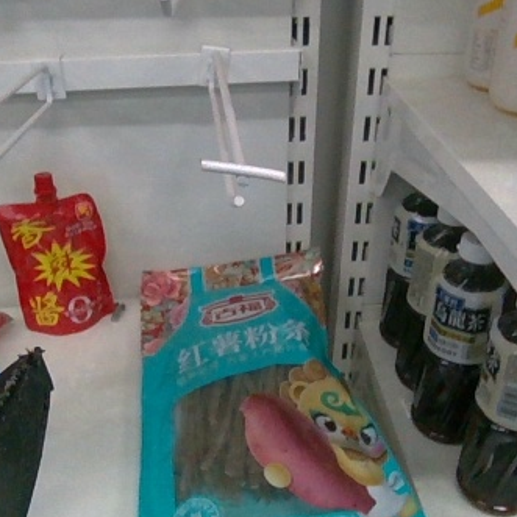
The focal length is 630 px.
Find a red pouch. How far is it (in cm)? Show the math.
Pixel: (52, 235)
Edge pixels: (12, 266), (105, 238)
Size in the image = √((105 - 12)² + (266 - 238)²) = 97 px
Actual size ≈ 9.4 cm
Depth = focal length · actual size / size in the image = 630 · 9.4 / 97 = 61.1 cm
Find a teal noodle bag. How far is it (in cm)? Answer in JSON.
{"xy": [278, 492], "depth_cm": 43.8}
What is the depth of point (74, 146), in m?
0.622
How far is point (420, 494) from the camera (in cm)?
55.0
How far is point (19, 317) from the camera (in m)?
0.686
